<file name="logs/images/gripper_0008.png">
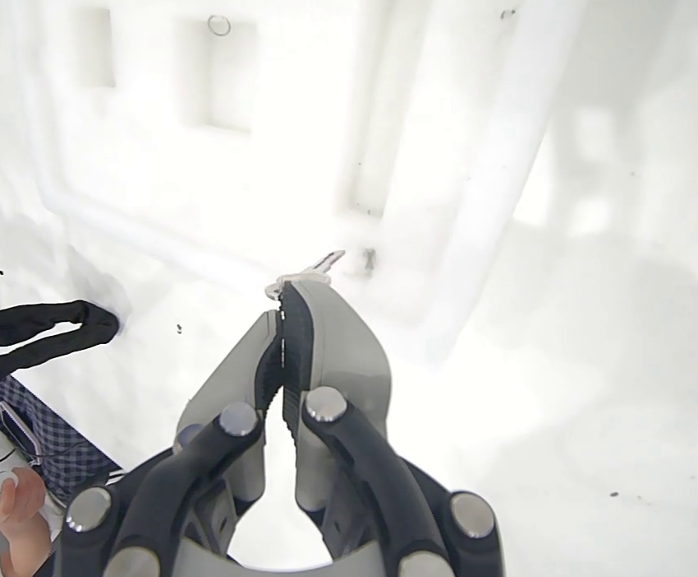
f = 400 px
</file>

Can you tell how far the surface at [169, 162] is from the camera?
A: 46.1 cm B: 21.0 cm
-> B
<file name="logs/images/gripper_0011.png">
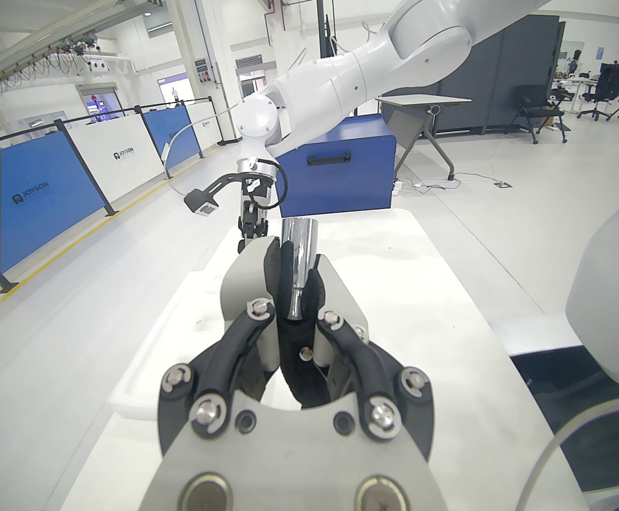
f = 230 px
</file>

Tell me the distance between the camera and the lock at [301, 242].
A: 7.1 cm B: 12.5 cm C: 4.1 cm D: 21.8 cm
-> B
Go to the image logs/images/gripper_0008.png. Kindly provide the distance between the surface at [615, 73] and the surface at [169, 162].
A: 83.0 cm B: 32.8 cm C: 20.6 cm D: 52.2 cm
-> C
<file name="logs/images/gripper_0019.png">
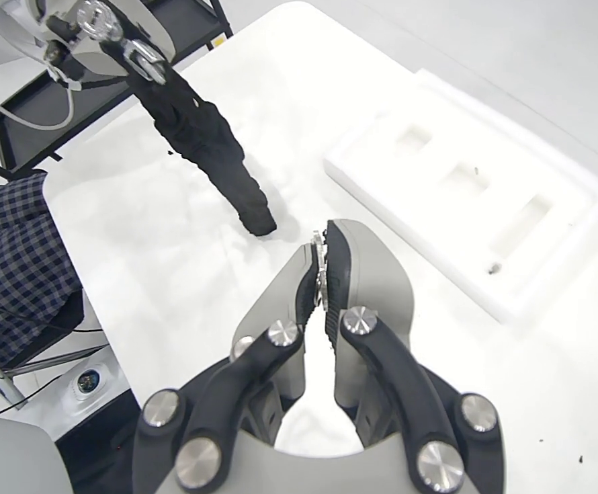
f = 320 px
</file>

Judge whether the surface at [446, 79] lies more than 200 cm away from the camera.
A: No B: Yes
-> A
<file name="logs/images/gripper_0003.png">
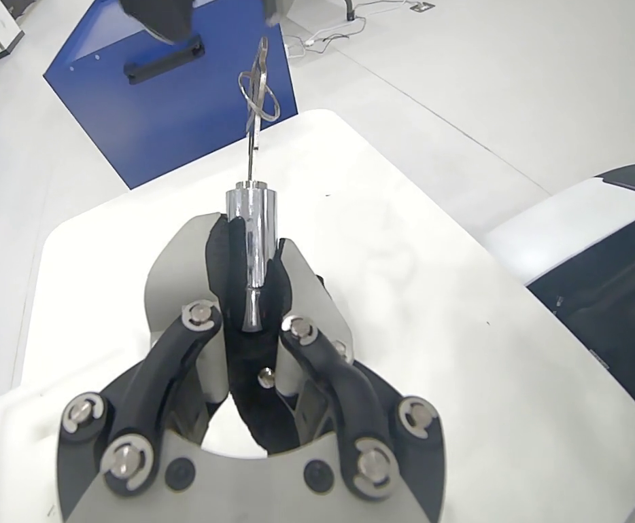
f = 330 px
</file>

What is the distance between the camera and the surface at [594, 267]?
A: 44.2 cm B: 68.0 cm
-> B
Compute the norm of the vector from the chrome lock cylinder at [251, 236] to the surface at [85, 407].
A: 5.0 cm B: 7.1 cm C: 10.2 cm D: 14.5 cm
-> B
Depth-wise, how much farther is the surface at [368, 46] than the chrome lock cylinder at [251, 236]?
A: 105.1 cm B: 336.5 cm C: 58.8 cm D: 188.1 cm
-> D
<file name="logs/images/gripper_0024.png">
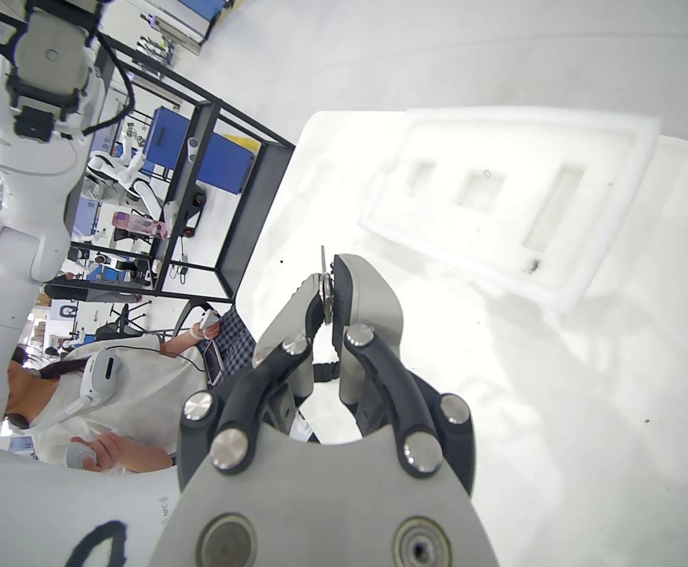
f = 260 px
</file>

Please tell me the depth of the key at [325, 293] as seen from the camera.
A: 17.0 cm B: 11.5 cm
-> B
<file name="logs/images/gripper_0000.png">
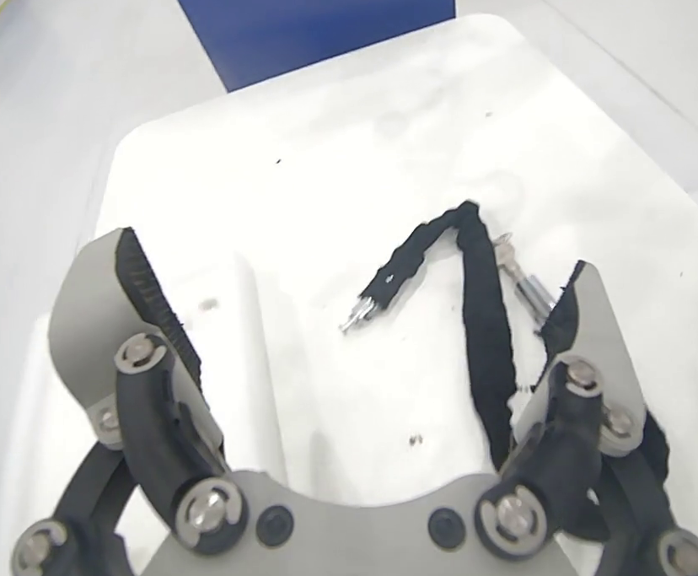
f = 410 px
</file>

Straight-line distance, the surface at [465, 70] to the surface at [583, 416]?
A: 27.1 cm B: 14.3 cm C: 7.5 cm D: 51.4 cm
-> D
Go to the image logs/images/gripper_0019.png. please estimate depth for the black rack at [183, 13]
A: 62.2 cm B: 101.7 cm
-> B
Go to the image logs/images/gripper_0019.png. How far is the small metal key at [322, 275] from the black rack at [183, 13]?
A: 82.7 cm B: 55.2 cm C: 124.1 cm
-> C
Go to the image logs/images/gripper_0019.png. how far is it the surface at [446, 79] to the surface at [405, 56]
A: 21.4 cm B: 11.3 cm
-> A
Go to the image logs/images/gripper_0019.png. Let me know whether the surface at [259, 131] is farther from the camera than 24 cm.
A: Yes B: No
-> A
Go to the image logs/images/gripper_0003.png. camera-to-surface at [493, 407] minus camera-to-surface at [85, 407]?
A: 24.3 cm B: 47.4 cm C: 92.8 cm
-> A
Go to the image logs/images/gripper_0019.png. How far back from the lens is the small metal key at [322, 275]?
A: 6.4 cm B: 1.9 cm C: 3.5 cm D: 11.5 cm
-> D
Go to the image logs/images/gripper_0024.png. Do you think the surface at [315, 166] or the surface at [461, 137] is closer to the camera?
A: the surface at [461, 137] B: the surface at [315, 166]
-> A
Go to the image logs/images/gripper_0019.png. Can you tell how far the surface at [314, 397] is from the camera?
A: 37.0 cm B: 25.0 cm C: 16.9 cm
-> A
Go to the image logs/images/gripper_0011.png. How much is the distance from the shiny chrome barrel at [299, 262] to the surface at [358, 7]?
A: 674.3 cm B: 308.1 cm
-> A
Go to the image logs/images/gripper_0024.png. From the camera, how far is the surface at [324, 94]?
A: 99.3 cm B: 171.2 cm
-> B
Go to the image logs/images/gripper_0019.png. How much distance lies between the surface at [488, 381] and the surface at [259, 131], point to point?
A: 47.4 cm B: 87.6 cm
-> A
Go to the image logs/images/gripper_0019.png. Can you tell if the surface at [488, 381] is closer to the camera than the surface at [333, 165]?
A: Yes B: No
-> A
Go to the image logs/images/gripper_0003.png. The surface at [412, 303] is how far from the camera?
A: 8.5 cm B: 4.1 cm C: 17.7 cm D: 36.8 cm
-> D
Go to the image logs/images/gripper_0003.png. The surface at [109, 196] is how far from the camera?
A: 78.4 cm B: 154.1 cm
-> B
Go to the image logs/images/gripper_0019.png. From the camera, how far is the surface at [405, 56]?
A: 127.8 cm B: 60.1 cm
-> A
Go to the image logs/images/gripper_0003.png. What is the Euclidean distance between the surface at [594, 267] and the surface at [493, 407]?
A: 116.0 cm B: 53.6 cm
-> B
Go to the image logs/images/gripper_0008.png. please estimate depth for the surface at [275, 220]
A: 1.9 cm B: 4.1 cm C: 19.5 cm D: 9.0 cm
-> C
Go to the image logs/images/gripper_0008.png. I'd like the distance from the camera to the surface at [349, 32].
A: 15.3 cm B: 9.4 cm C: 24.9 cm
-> A
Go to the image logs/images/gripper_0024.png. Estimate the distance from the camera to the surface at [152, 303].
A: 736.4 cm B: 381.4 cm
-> B
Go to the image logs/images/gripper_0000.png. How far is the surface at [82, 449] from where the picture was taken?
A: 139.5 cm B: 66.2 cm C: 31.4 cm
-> C
